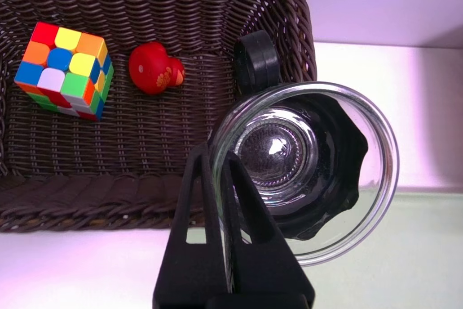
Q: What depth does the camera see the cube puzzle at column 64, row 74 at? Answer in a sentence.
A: The cube puzzle at column 64, row 74 is at a depth of 227 mm.
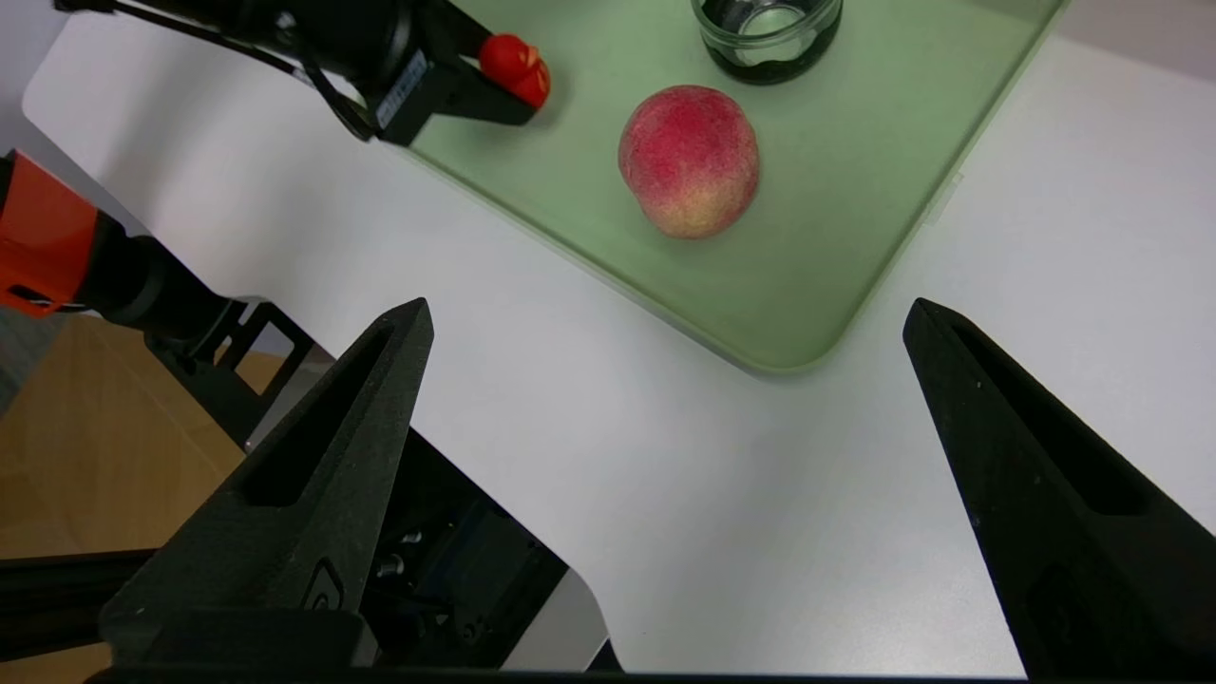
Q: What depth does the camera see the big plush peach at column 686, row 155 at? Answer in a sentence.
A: The big plush peach at column 686, row 155 is at a depth of 287 mm.
